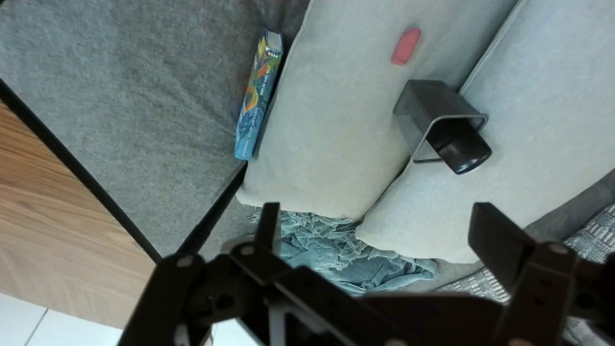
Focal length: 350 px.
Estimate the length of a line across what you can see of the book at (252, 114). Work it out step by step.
Real size ≈ 26.2 cm
Edges: (240, 159), (275, 32)
Apparent size = sqrt((275 - 240)^2 + (159 - 32)^2) = 132 px
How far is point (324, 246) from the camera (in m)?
1.047
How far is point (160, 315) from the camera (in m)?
0.086
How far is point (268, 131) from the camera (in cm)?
70.0
